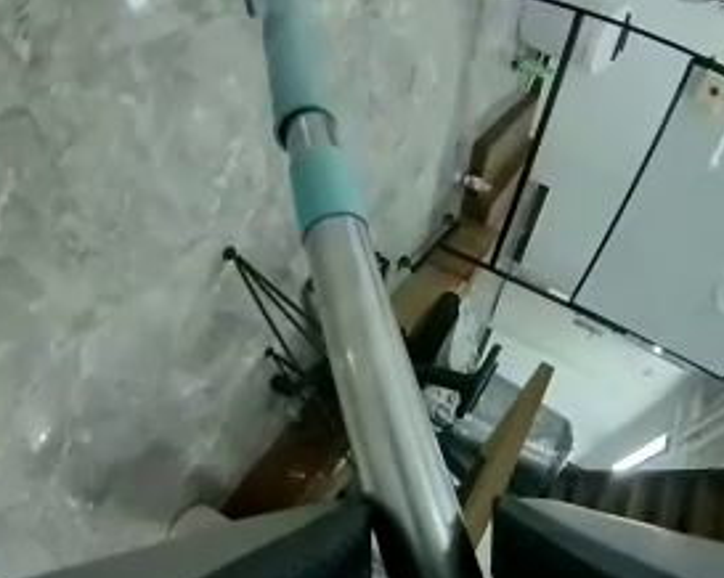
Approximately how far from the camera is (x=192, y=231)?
2.707 feet

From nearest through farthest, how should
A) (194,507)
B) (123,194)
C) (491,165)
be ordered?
(123,194) < (194,507) < (491,165)

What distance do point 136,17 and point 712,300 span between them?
6.890 feet

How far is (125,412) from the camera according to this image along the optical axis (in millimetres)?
847

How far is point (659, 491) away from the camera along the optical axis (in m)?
2.35

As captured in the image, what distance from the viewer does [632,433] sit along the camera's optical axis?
12.784ft

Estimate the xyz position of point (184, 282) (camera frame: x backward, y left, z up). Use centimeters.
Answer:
(-86.3, 39.0, 1.7)

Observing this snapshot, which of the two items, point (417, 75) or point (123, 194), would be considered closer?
point (123, 194)

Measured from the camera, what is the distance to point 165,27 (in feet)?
1.87

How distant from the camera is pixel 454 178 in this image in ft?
7.00

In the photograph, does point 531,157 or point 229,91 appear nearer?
point 229,91

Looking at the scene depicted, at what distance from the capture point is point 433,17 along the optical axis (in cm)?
117.9

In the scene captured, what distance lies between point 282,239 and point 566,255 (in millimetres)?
2830

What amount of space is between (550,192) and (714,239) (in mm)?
1775

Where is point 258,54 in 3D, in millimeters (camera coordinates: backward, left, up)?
(-747, 216, 467)

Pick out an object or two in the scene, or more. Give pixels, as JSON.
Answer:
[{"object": "flat mop handle", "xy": [340, 277]}]

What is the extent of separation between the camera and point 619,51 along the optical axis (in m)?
2.00

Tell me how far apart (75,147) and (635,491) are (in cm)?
377.8
